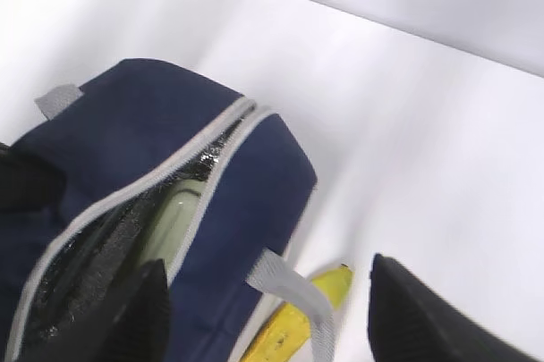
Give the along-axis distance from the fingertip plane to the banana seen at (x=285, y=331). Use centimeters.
19.6 cm
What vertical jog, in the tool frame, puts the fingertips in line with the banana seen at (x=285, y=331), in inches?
down by 7.4 in
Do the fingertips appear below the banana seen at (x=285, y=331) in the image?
no
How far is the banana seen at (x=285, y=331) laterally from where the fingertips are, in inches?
right by 0.8 in
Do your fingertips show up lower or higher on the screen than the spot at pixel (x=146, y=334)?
higher
